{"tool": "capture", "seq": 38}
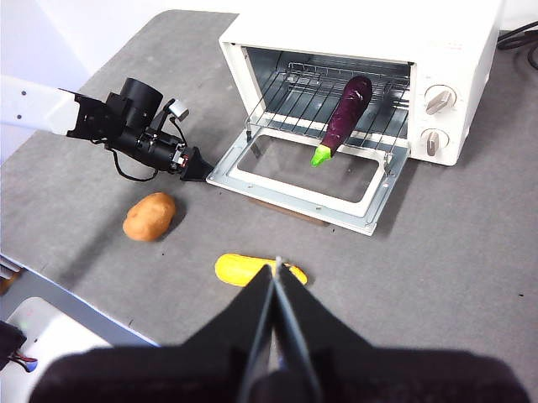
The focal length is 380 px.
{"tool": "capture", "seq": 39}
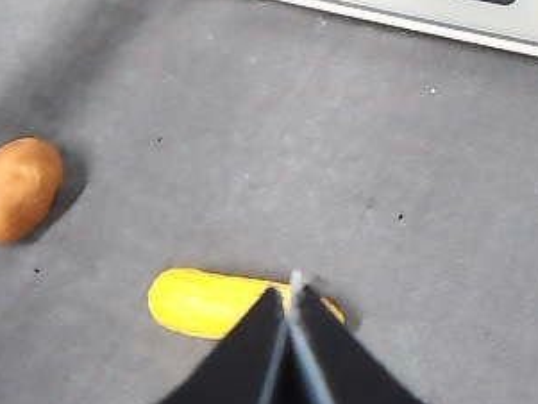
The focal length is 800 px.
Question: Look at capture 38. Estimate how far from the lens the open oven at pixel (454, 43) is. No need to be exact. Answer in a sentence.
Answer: The open oven at pixel (454, 43) lies at roughly 0.44 m from the camera.

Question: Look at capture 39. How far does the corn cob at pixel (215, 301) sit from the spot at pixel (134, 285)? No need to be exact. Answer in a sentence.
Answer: The spot at pixel (134, 285) and the corn cob at pixel (215, 301) are 0.09 m apart.

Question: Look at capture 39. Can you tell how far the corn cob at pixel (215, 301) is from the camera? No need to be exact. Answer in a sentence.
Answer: The corn cob at pixel (215, 301) is at a depth of 0.53 m.

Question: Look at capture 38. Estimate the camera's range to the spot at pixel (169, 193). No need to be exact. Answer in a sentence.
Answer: Looking through the camera, the spot at pixel (169, 193) is about 0.69 m away.

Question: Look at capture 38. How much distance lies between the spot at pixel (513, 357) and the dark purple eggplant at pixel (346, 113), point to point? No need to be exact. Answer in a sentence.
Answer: The actual distance between the spot at pixel (513, 357) and the dark purple eggplant at pixel (346, 113) is close to 0.37 m.

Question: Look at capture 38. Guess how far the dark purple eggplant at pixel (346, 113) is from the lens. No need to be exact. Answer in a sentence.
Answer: The camera sees the dark purple eggplant at pixel (346, 113) at a depth of 0.55 m.

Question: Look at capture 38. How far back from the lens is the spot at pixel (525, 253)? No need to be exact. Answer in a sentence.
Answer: Judging by eye, the spot at pixel (525, 253) is 0.49 m from the camera.

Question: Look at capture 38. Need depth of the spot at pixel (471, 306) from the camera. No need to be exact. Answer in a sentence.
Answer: The camera is separated from the spot at pixel (471, 306) by 0.47 m.

